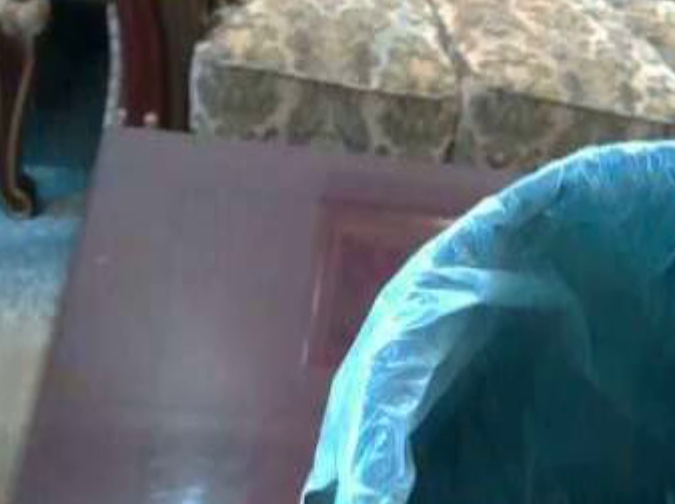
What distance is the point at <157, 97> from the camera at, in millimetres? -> 1233 mm
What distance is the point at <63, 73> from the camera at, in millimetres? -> 1307 mm
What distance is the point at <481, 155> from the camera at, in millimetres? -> 1301 mm
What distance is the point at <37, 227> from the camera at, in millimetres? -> 1385 mm
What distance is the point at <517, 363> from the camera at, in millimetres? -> 282 mm
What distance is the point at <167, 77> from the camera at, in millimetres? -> 1223 mm
